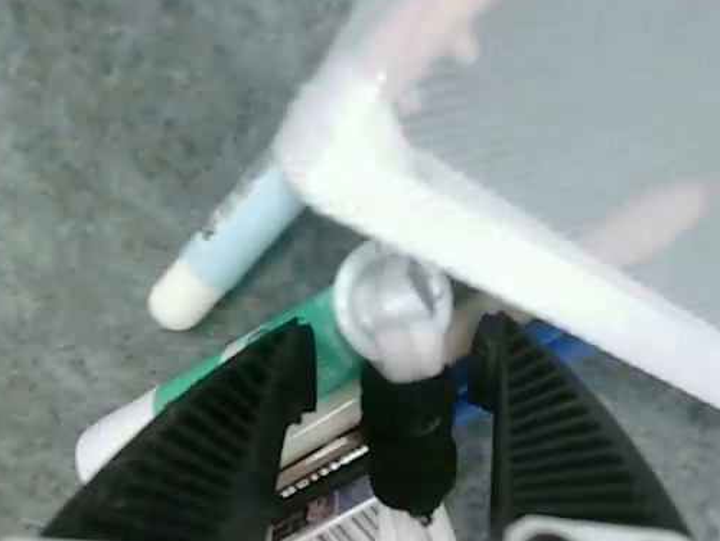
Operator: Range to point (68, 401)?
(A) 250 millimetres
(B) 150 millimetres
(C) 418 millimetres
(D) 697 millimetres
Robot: (B) 150 millimetres
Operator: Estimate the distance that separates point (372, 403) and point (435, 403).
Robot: 11 millimetres
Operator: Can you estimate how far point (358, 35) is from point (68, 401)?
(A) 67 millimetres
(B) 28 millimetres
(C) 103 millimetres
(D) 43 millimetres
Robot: (C) 103 millimetres
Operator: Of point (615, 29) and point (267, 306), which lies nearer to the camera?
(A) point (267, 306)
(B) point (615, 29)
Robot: (B) point (615, 29)
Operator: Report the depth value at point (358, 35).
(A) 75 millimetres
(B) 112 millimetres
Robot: (B) 112 millimetres
